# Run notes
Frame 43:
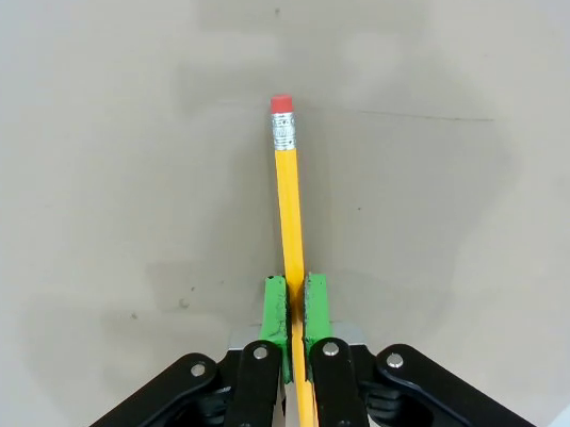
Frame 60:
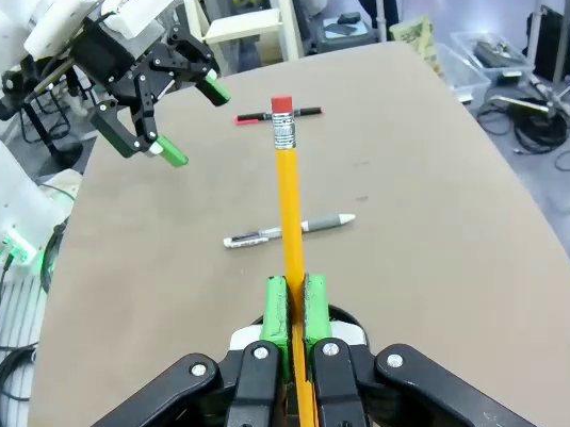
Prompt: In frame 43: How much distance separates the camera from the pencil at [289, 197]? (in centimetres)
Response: 13.3 cm.

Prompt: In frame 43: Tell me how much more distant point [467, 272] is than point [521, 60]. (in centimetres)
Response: Looks like 4.1 cm.

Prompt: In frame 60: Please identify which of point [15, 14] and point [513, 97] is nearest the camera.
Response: Pretty sure it's point [15, 14].

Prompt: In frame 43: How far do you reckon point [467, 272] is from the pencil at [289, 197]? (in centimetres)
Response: Around 10.0 cm.

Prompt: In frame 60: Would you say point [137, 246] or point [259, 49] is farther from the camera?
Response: Point [259, 49] is more distant.

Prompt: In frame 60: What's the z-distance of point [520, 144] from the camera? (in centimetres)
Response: I'd estimate 164.6 cm.

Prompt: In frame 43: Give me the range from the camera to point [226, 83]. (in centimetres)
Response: It's 13.1 cm away.

